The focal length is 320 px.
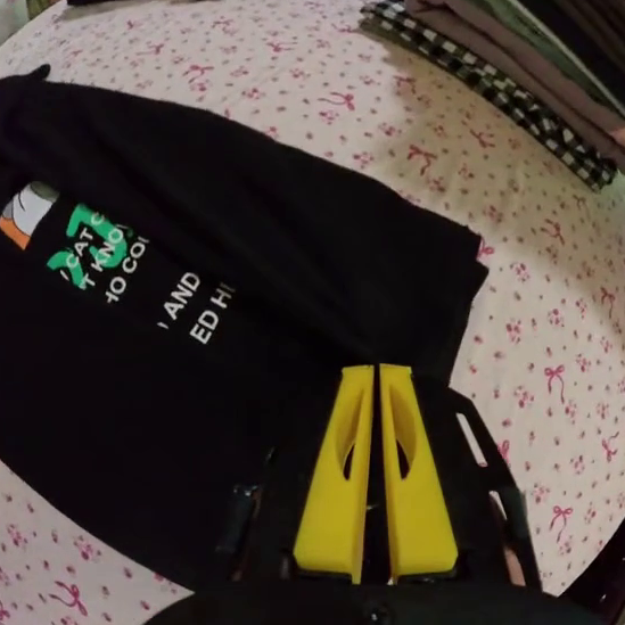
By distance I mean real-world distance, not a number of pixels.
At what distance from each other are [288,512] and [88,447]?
17.7 cm

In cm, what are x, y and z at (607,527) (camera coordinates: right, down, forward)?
(28.5, 20.2, 17.0)

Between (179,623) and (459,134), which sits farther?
(459,134)

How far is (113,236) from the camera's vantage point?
0.210m

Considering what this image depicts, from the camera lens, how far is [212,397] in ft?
0.607

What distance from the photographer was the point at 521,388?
0.679 feet

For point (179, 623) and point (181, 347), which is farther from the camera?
point (181, 347)

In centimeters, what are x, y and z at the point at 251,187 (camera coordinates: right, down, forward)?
(-4.4, -8.7, 21.5)

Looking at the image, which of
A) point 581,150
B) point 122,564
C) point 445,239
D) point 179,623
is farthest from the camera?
point 581,150

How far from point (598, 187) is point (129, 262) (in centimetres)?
50.3

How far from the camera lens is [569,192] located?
0.938 feet

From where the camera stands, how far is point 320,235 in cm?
21.2

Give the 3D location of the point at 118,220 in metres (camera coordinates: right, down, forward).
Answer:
(-0.142, -0.071, 0.212)

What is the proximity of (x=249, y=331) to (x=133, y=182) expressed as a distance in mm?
148

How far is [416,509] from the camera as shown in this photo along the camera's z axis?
5.9 cm

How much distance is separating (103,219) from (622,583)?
0.619 metres

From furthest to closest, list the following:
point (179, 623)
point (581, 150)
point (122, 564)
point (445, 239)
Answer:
point (581, 150)
point (445, 239)
point (122, 564)
point (179, 623)

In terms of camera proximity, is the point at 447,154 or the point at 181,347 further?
the point at 447,154

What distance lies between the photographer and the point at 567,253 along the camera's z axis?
0.255 m

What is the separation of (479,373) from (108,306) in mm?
265

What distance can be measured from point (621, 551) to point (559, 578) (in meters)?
0.125

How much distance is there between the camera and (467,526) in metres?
0.052

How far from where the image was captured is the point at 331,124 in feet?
0.868
